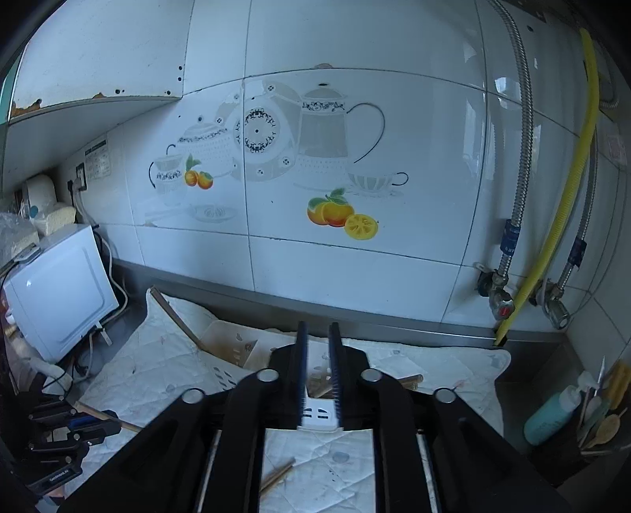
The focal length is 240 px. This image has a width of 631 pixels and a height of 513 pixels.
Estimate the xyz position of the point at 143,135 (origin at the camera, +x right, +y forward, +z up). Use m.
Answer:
(-0.337, 0.335, 0.261)

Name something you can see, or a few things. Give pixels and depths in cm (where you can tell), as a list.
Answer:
- holder [237, 347]: 31.6 cm
- white appliance [59, 292]
- loose chopstick [276, 476]: 23.4 cm

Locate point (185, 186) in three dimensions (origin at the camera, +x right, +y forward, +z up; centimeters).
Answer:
(-22.7, 36.7, 14.3)

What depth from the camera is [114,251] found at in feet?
1.73

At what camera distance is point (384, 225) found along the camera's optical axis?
316 mm

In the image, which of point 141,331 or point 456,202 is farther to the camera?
point 141,331

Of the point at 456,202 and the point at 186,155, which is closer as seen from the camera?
the point at 456,202

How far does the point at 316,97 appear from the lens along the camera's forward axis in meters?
0.26

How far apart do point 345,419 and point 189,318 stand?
493mm

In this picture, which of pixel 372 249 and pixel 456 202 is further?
pixel 372 249

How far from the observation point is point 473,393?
0.33m

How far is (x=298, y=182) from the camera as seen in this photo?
1.045 ft

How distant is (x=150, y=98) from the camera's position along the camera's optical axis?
234mm

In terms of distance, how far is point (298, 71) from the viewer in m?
0.24

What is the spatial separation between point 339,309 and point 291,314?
0.265ft

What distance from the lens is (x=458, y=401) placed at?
0.06 meters

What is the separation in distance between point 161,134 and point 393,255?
45.2cm

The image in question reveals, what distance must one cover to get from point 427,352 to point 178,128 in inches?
22.00
